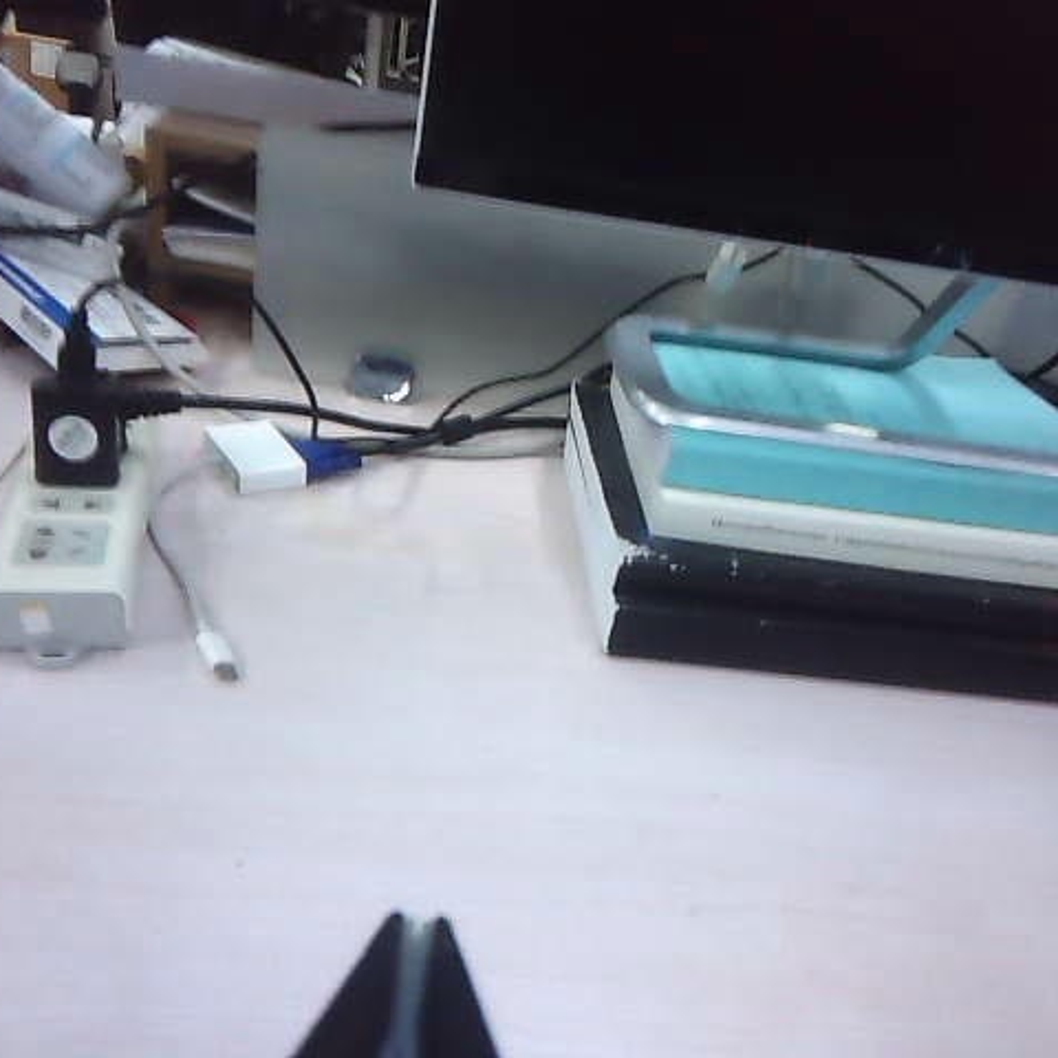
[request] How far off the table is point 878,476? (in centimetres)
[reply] approx. 9.1 cm
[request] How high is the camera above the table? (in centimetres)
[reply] approx. 28.7 cm
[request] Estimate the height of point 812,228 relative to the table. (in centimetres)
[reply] approx. 18.9 cm
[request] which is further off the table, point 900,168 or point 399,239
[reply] point 900,168
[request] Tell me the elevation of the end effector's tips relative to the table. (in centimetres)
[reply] approx. 20.5 cm
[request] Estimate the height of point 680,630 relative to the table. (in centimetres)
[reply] approx. 1.9 cm
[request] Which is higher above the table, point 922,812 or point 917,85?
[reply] point 917,85
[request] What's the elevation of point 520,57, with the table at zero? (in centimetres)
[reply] approx. 24.1 cm
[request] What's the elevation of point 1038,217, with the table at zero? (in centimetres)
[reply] approx. 21.2 cm
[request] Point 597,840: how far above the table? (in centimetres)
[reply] approx. 0.0 cm
